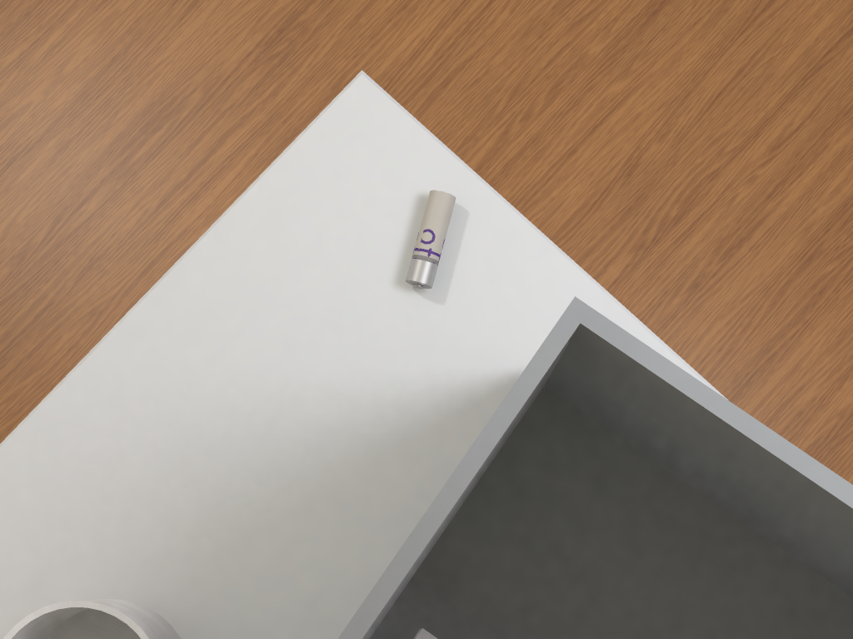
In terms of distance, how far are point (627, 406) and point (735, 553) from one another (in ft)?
0.460

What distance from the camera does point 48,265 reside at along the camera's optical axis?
1.554m

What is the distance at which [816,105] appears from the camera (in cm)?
157.5

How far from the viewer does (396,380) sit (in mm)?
903

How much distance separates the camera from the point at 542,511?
89.0cm

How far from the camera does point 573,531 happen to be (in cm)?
88.8

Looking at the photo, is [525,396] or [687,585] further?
[687,585]

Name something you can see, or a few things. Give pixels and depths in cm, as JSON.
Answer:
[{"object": "battery", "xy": [431, 240], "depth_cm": 90.0}]

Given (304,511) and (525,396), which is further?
(304,511)

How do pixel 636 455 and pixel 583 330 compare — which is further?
pixel 636 455

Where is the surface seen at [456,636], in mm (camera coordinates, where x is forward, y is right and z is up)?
(880, 15, -161)

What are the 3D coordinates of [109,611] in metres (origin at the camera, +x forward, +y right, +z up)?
(0.797, -0.145, -0.134)

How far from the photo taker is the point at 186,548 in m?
0.890

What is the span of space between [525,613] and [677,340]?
0.696 meters

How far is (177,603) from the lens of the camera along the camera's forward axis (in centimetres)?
88.6

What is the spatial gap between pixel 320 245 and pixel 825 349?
2.469 feet

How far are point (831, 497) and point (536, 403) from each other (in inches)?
9.49

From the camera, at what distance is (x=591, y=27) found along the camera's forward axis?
1.587 m
